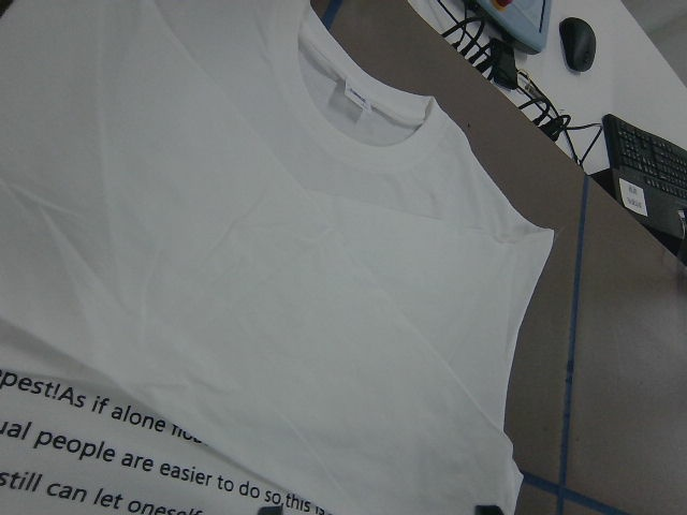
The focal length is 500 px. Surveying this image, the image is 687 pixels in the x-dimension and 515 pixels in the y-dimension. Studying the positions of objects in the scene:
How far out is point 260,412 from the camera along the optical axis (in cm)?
32.8

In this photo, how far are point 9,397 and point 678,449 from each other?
2.498 feet

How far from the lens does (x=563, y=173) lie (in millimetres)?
628

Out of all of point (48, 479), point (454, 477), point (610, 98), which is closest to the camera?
point (48, 479)

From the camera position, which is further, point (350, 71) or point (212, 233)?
point (350, 71)

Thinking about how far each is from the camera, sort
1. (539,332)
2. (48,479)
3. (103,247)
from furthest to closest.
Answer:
(539,332), (103,247), (48,479)

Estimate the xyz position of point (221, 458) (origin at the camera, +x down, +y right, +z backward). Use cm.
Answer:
(12.2, -7.5, -30.8)

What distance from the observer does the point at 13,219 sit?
0.267 m

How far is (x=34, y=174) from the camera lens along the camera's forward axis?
278 millimetres

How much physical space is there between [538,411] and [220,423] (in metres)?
0.339

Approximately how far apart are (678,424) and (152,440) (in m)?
0.696

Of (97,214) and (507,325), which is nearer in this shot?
(97,214)

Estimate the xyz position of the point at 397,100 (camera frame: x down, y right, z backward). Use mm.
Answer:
(-152, 51, -472)

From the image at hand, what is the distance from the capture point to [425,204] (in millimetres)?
467

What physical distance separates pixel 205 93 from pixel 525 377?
398 millimetres

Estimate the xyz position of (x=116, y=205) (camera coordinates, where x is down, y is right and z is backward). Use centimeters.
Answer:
(-3.3, -13.7, -30.1)

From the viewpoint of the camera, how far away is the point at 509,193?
0.552m

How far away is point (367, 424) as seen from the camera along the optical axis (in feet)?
1.228

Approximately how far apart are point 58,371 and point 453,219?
35.3 centimetres

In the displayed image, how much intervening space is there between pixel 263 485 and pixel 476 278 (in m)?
0.275

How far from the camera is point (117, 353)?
0.932ft

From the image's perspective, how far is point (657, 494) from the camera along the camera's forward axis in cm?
60.6

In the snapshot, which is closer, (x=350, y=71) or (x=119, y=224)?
(x=119, y=224)
